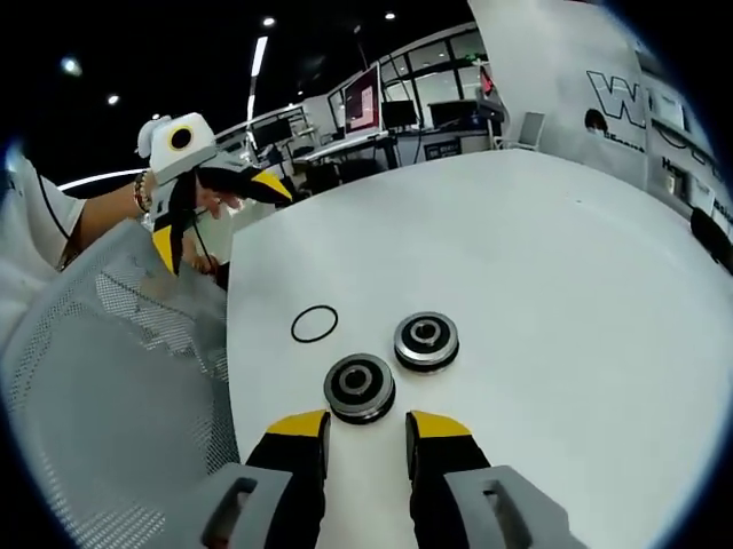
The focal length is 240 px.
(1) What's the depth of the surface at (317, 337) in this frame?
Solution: 19.2 centimetres.
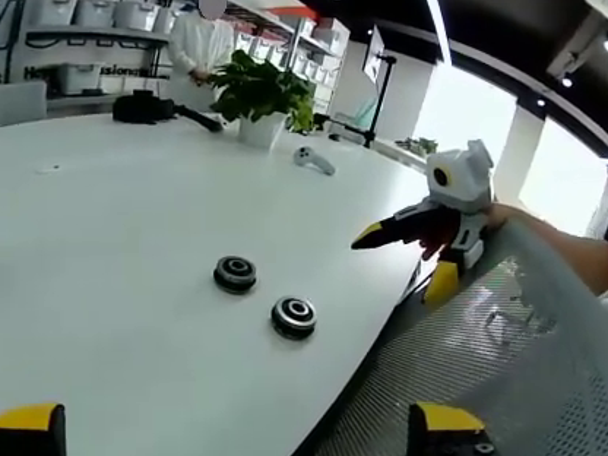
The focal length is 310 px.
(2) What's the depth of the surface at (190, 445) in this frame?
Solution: 15.0 centimetres.
